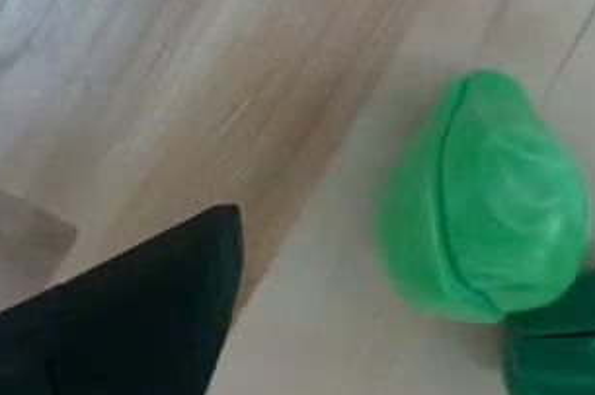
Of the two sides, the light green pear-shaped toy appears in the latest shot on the right.
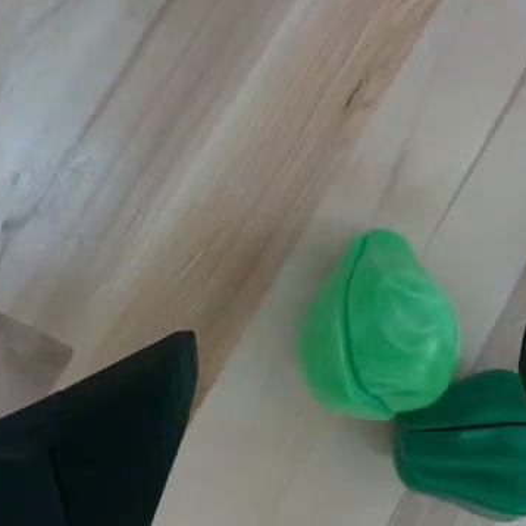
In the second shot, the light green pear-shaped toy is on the right.
